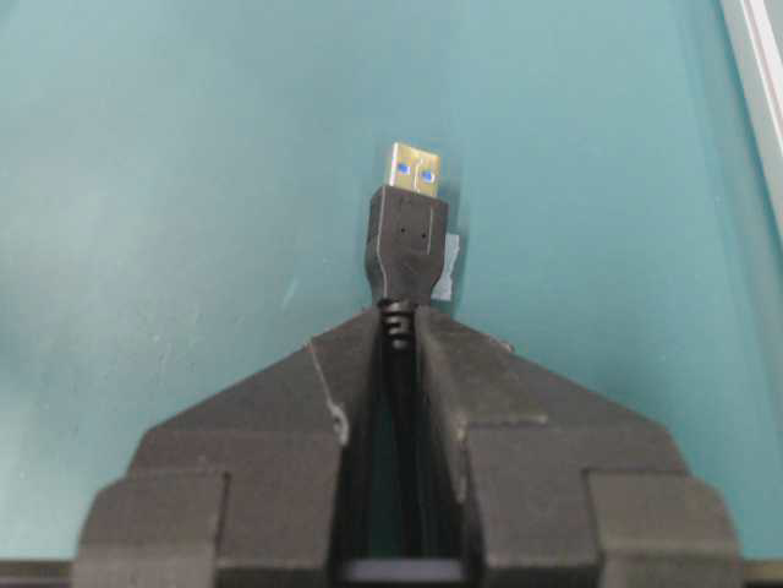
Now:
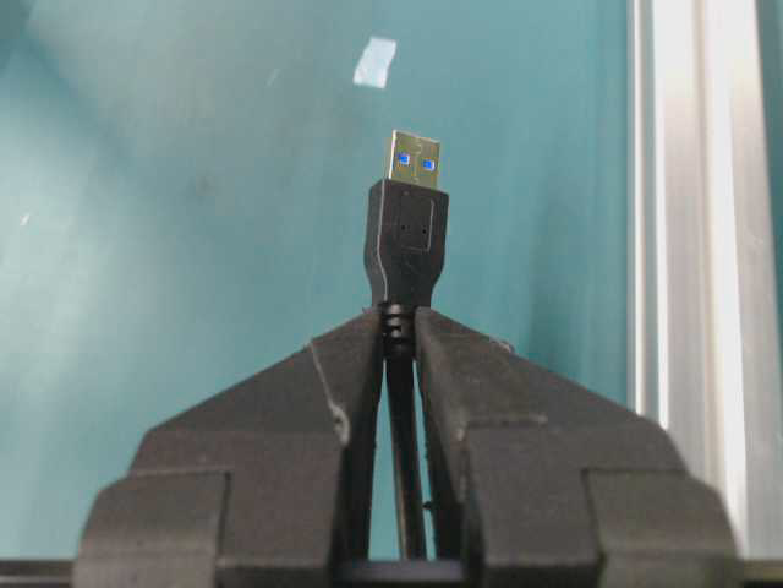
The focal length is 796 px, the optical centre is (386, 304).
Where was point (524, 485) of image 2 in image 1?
on the gripper
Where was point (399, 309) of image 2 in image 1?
moved
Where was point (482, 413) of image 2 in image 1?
on the gripper
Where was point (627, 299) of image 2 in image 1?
out of view
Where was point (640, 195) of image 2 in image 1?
out of view
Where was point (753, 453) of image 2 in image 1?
out of view
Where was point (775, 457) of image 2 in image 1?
out of view
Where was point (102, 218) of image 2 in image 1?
out of view
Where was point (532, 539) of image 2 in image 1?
on the gripper
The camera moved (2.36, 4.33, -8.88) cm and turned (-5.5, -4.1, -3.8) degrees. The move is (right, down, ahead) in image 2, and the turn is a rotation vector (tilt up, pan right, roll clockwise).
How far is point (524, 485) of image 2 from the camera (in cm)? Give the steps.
Match in image 1: it moves with the camera, so can't triangulate
Depth ≈ 7.2 cm
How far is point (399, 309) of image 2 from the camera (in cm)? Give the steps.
Match in image 1: it moved, so can't triangulate
Depth ≈ 15.8 cm
